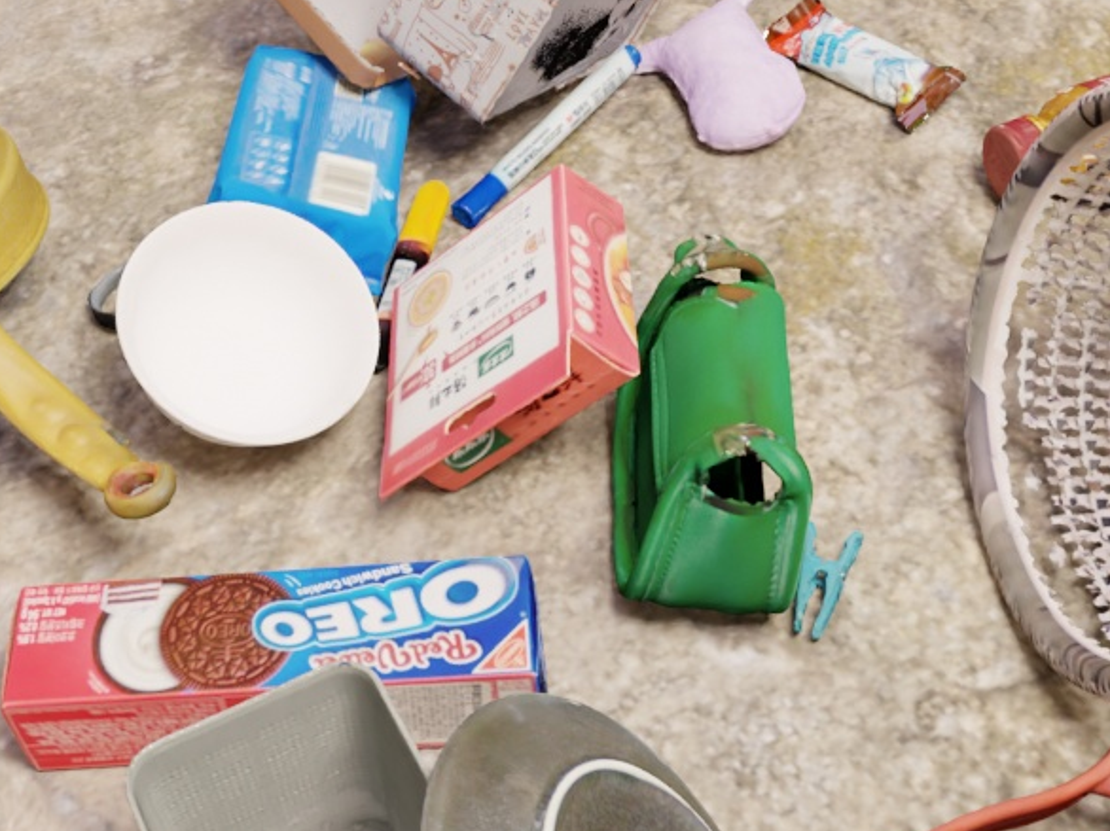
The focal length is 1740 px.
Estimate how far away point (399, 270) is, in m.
0.853
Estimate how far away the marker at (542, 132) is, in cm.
91.4
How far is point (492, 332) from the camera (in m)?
0.734
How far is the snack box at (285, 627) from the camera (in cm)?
68.1
